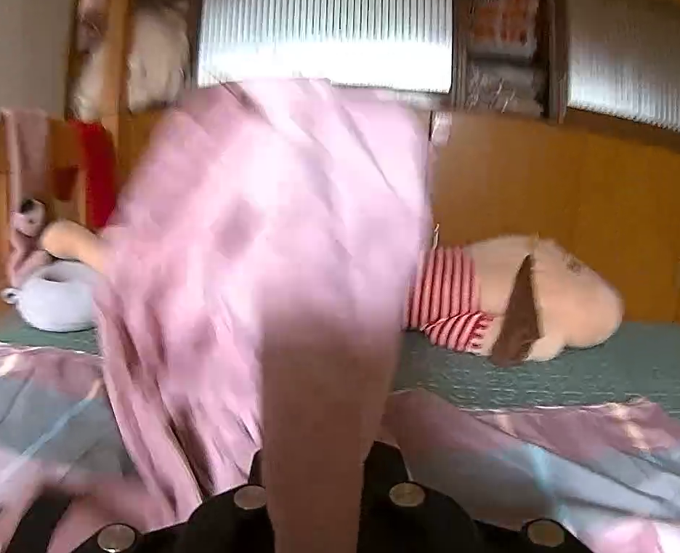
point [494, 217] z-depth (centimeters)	103.0
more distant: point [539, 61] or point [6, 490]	point [539, 61]
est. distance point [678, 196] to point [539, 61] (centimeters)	56.3
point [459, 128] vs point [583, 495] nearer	point [583, 495]
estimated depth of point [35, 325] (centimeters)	74.7
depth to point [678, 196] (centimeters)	92.4
